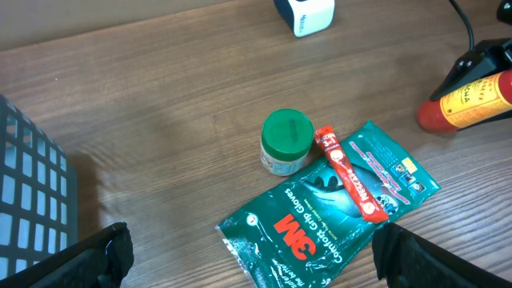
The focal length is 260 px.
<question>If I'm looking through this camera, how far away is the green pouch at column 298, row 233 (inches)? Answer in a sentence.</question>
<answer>The depth of the green pouch at column 298, row 233 is 13.2 in.</answer>
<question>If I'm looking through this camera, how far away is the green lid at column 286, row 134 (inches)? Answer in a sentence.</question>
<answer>The depth of the green lid at column 286, row 134 is 12.8 in.</answer>
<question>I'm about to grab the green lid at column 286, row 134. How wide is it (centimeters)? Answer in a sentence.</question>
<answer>The green lid at column 286, row 134 is roughly 6.4 cm across.</answer>
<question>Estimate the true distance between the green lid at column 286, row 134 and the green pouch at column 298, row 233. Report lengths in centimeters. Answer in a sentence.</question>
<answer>Between the green lid at column 286, row 134 and the green pouch at column 298, row 233, the distance is 12.8 cm.</answer>
